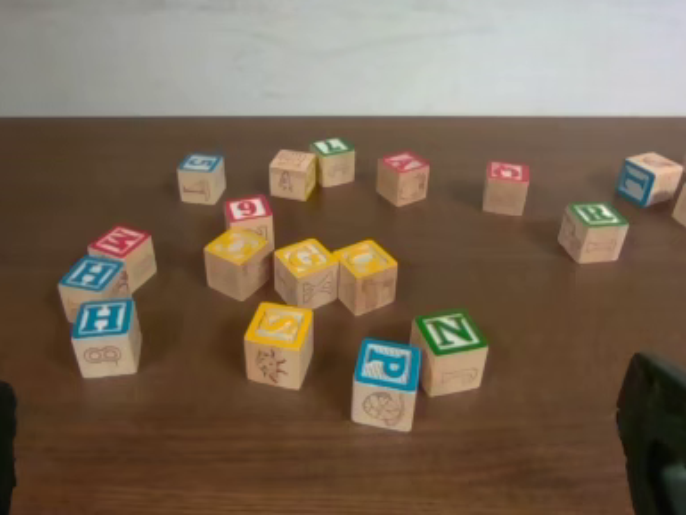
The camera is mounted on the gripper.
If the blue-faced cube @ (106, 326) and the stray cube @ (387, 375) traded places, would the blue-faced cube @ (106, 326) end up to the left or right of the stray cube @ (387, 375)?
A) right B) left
A) right
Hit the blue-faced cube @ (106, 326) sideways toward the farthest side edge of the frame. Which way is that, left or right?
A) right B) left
A) right
